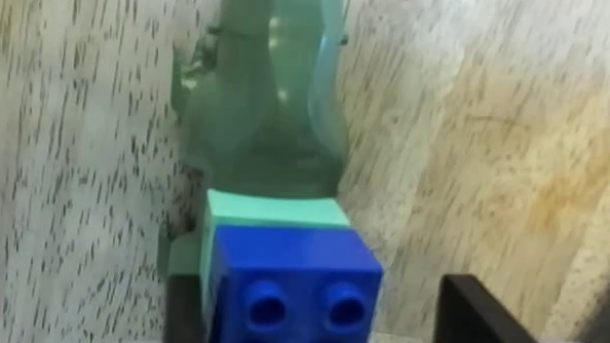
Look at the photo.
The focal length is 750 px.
When the blue toy brick at (297, 306) and the light green block at (279, 210) are compared by camera distance, the farther is the light green block.
Of the dark green toy dinosaur at (279, 58) and the spot at pixel (172, 114), the one nearer the lens is the dark green toy dinosaur at (279, 58).
Of the pair the spot at pixel (388, 297) and the spot at pixel (229, 212), the one farther out is the spot at pixel (388, 297).
Going straight from the blue toy brick at (297, 306) to the spot at pixel (388, 297) covers 12 centimetres.
Between the spot at pixel (256, 226) and the spot at pixel (118, 226), the one that lies farther from the camera is the spot at pixel (118, 226).
The camera is separated from the spot at pixel (537, 51) by 25 centimetres.
From the lens, the spot at pixel (564, 240) is about 28 centimetres away.
